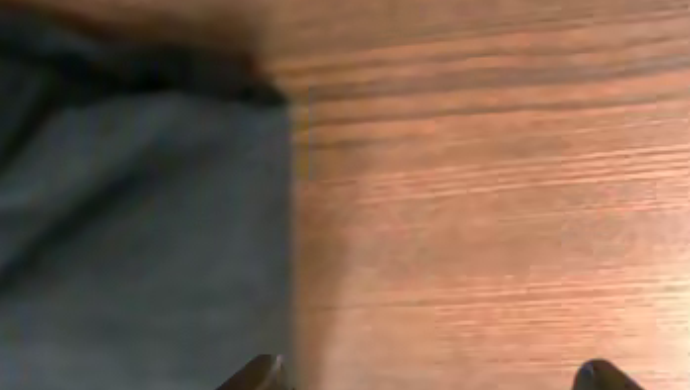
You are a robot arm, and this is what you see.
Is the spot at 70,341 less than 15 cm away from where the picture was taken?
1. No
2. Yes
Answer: 1
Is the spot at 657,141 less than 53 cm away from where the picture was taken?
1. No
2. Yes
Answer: 2
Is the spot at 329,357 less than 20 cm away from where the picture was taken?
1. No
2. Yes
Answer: 1
